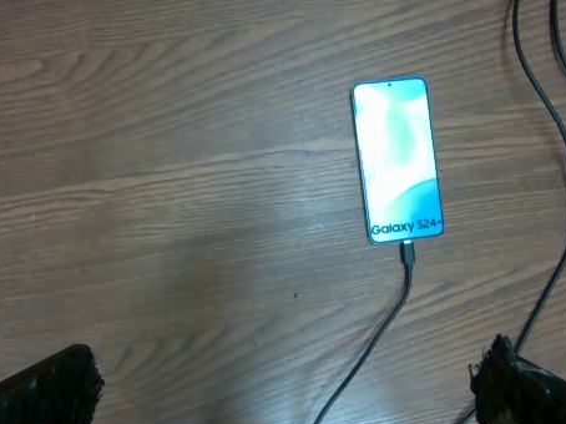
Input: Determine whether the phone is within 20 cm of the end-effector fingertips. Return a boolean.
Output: False
